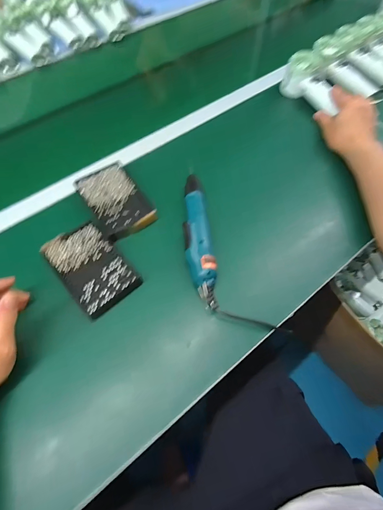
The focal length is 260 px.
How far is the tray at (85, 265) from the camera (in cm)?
39.5
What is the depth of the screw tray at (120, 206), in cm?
45.0
